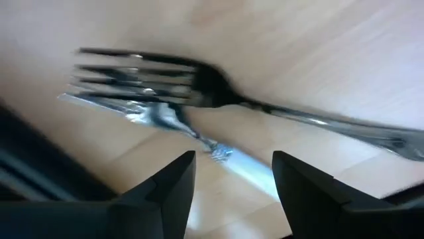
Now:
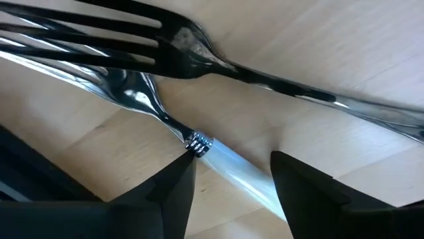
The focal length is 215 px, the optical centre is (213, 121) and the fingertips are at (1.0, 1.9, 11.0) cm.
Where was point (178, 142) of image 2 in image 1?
[205, 153]
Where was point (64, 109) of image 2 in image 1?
[111, 133]
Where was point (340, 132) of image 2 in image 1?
[325, 144]
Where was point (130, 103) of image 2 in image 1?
[166, 127]
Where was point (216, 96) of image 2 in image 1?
[234, 120]
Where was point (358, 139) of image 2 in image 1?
[338, 149]
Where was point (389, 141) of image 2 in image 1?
[361, 150]
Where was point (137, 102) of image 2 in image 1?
[172, 126]
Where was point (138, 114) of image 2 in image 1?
[172, 134]
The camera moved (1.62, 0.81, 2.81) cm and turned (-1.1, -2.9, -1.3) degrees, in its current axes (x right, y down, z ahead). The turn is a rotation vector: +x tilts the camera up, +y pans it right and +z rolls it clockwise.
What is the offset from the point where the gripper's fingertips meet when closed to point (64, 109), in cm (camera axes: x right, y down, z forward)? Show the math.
Same point in image 1: (111, 133)
Lens distortion: small
Without the rotation = (111, 133) rotated by (1.1, 2.9, 1.3) degrees = (124, 127)
Parallax in x = 124 - 64 = 60 px
Pixels from centre = 124 - 213 = -89 px
Depth = (focal length · move right - pixels from centre · move ahead) / parallax = (215 · 1.62 - (-89) · 2.81) / 60 = (348.3 - (-250.09)) / 60 = 598.39 / 60 = 10.0 cm
Right of the camera = (x - centre x) · depth / focal length = (64 - 213) · 10.0 / 215 = -6.9 cm
Down from the camera = (y - centre y) · depth / focal length = (109 - 121) · 10.0 / 215 = -0.6 cm
From the fingertips = (right, down, depth) - fingertips = (-6.9, -0.6, 10.0) - (1.0, 1.9, 11.0) = (-7.9, -2.5, -1.0) cm
Between the fingers? no
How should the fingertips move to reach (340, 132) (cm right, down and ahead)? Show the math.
Same point in image 1: (325, 144)
Lens distortion: small
Without the rotation = (325, 144) rotated by (1.1, 2.9, 1.3) degrees = (338, 143)
Parallax in y = 143 - 132 = 11 px
Pixels from centre = 143 - 121 = 22 px
Depth = (focal length · move down - pixels from centre · move ahead) / parallax = (215 · 0.81 - 22 · 2.81) / 11 = (174.15 - 61.82) / 11 = 112.33 / 11 = 10.2 cm
Right of the camera = (x - centre x) · depth / focal length = (340 - 213) · 10.2 / 215 = 6.0 cm
Down from the camera = (y - centre y) · depth / focal length = (132 - 121) · 10.2 / 215 = 0.5 cm
From the fingertips = (right, down, depth) - fingertips = (6.0, 0.5, 10.2) - (1.0, 1.9, 11.0) = (5.0, -1.4, -0.8) cm
Between the fingers? no
